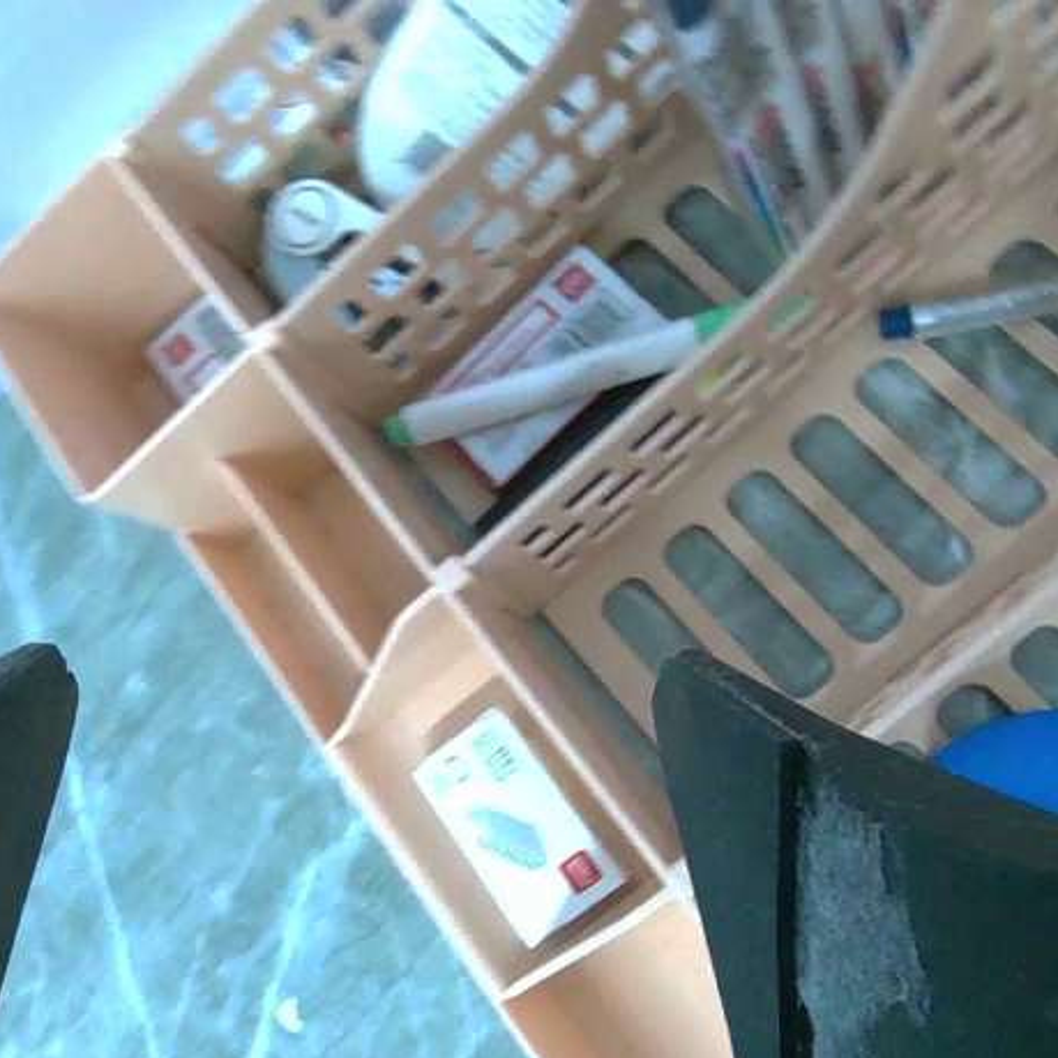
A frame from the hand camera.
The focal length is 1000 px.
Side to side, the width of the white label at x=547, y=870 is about 1 inch.
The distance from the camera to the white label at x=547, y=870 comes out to 10 inches.
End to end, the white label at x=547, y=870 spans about 2 inches.
